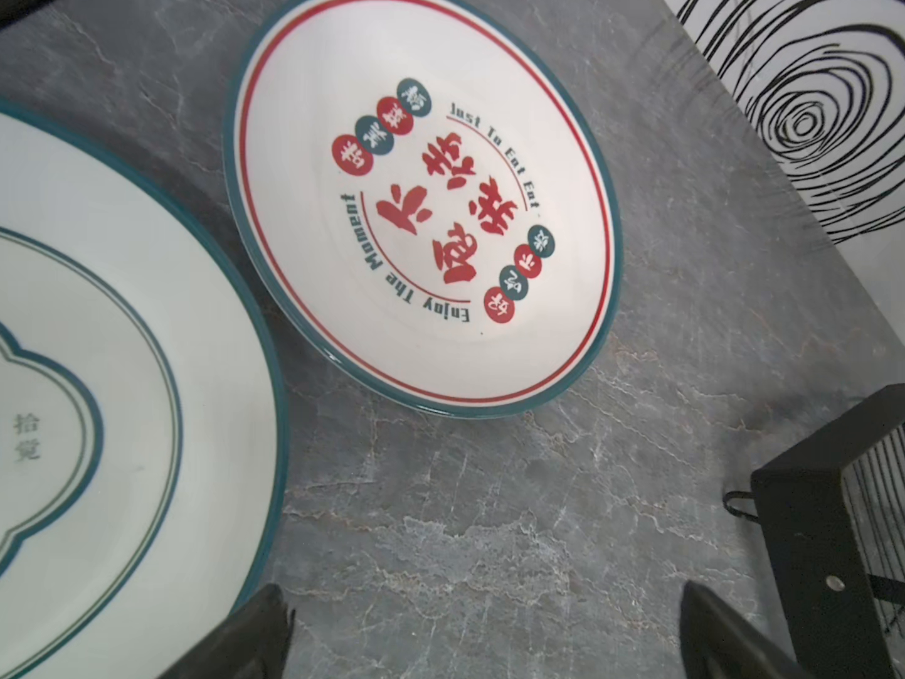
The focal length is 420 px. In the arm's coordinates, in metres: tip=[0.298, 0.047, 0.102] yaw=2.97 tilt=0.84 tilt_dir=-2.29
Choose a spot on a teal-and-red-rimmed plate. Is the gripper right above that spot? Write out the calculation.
Teal-and-red-rimmed plate: pixel (421, 185)
Where the gripper would land: (372, 535)
Gap right in the picture: about 0.014 m
Gap up in the picture: about 0.155 m
Picture right, in the arm's axes = (cos(yaw), sin(yaw)) = (cos(2.97), sin(2.97)) = (-0.985, 0.171)
Picture up, in the arm's axes = (-sin(yaw), cos(yaw)) = (-0.171, -0.985)
Move = gap right * picture right + gap up * picture up = 0.014 * (-0.985, 0.171) + 0.155 * (-0.171, -0.985) = (-0.040, -0.150) m
Goal = tip + move = (0.298, 0.047) + (-0.040, -0.150) = (0.258, -0.103) m
Distance to move = sqrt((-0.040)^2 + (-0.150)^2) = 0.155 m
Lined up (within 0.02 m)? 0.155 >= 0.02, so no
